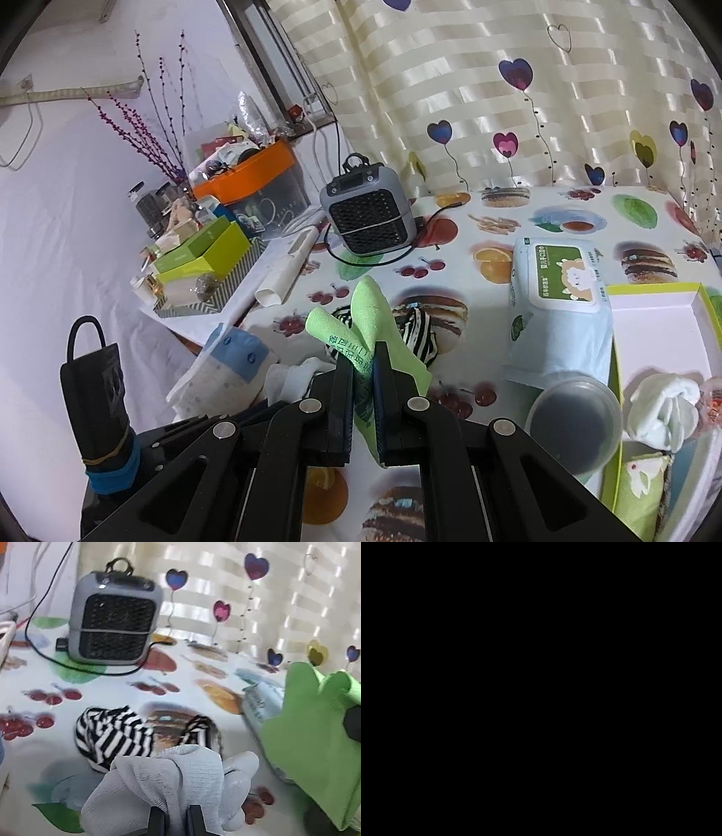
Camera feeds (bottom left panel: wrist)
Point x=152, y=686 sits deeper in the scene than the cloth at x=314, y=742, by 21.8 centimetres.
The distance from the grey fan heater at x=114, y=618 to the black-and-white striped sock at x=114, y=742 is 18.1 centimetres.
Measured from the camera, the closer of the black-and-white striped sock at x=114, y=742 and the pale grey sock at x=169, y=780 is the pale grey sock.
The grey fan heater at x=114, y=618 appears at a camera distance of 32.8 centimetres.
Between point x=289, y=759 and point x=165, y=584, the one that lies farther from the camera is point x=165, y=584.
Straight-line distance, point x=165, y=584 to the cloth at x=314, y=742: 46.0 centimetres.
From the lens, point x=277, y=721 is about 17.6 centimetres away.
